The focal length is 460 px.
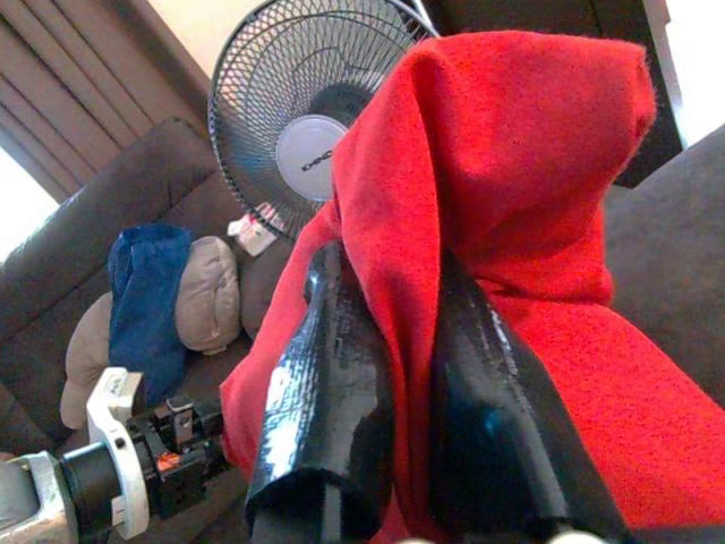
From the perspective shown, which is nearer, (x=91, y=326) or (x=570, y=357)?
(x=570, y=357)

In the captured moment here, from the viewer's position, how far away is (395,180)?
67 mm

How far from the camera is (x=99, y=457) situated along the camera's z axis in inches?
10.09

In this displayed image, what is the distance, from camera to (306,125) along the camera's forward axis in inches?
21.33

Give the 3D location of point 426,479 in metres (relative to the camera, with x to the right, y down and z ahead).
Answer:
(0.009, 0.031, 0.065)

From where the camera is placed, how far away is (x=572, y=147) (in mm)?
67

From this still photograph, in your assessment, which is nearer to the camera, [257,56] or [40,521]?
[40,521]

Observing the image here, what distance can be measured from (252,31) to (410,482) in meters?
0.516

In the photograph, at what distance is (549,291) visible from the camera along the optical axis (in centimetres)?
9.3

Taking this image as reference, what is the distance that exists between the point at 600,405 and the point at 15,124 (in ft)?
4.947

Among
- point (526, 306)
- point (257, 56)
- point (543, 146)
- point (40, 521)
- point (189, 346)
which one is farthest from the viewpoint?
point (189, 346)

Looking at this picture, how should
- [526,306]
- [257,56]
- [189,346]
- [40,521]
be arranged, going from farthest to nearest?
[189,346] → [257,56] → [40,521] → [526,306]

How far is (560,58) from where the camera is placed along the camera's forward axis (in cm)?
6.6

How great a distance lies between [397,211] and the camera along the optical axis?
0.216 feet

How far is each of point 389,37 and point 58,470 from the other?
0.465m

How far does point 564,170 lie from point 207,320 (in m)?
0.941

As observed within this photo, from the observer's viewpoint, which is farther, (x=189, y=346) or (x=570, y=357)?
(x=189, y=346)

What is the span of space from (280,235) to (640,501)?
0.567 metres

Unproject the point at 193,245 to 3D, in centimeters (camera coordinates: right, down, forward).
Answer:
(-36.5, -4.2, 98.0)

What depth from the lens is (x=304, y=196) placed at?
22.62 inches

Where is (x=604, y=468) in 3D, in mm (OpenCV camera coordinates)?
(41, 34, 76)

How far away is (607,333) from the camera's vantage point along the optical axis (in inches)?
3.57
